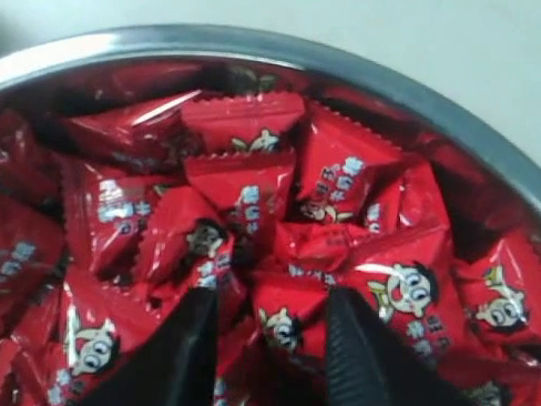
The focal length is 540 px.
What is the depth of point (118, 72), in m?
0.139
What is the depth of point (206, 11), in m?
0.173
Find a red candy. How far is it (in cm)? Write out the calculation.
Location: (241, 123)
Opposite edges: (189, 128), (297, 120)
Size in pixels = √((297 - 189)² + (128 - 120)²) = 108 px
True size ≈ 2.7 cm
Distance = focal length × true size / size in pixels = 540 × 2.7 / 108 = 13.5 cm
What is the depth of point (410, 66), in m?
0.172
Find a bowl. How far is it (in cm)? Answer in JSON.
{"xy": [89, 73], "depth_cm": 13.7}
